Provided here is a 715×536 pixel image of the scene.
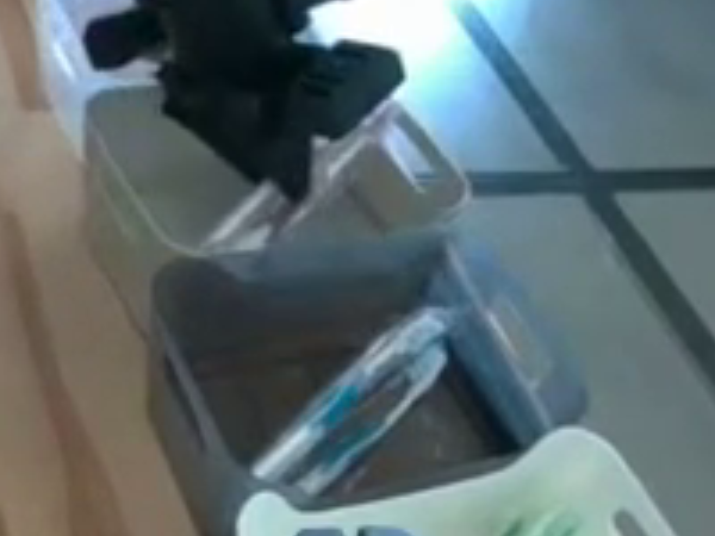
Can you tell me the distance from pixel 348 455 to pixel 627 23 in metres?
2.560

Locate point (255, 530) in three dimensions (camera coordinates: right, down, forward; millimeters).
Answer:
(-43, 109, 473)

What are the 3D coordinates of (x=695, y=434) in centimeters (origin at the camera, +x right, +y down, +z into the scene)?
(55.3, 27.7, 195.1)

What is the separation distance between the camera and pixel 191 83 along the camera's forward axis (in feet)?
1.947

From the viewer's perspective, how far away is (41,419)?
1.875 ft

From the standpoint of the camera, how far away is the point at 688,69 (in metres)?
2.880

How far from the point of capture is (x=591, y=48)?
283.3 cm

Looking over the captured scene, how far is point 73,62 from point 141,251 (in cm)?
16.5

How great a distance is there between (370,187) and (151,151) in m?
0.133

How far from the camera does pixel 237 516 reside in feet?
1.636

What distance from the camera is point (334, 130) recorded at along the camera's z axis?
21.83 inches

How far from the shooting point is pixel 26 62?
0.783 metres

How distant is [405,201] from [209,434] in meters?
0.236

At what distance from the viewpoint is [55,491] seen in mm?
544

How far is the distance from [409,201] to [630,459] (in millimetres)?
1286

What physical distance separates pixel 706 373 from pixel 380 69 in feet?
5.429

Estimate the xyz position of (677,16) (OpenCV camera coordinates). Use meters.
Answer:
(0.793, -0.623, 3.067)

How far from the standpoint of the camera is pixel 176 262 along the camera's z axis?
1.856 ft
